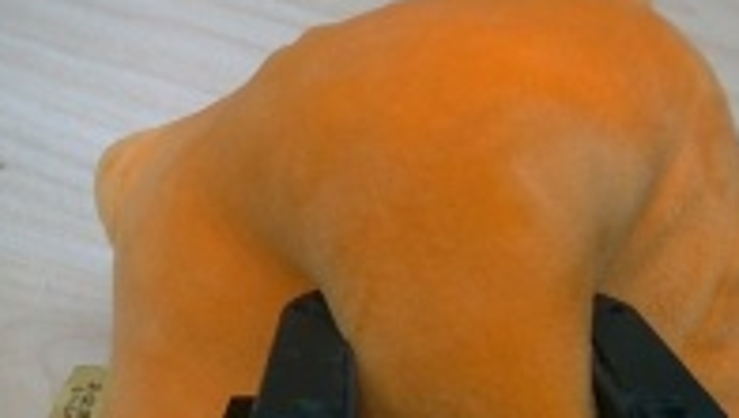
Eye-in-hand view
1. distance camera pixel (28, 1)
~0.24 m
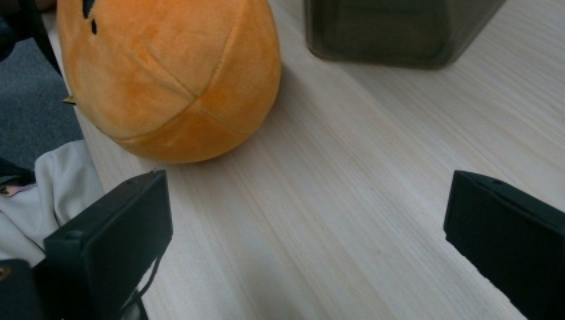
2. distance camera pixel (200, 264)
~0.16 m
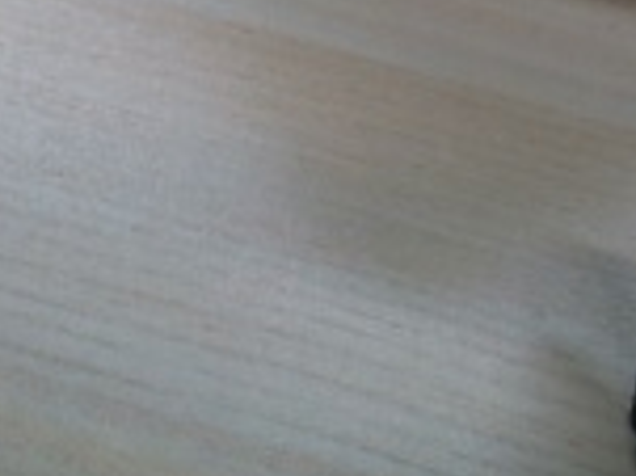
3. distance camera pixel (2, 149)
~0.11 m
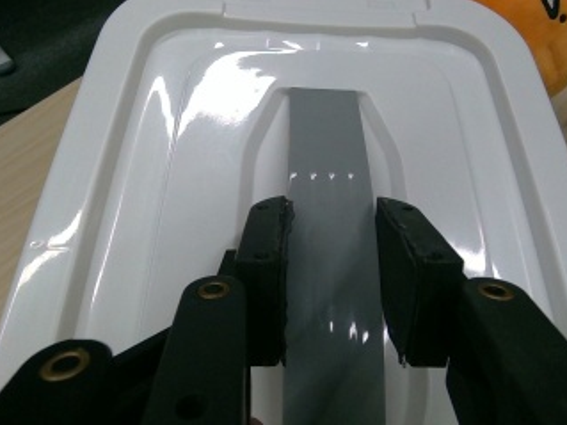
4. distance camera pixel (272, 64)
~0.20 m
